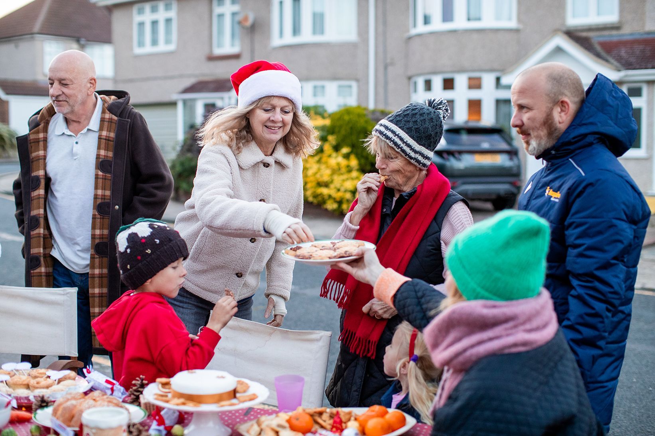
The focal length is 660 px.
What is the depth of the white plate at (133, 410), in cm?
228.1
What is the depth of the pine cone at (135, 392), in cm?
235.5
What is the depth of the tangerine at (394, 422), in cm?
217.2
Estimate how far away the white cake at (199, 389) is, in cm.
210.0
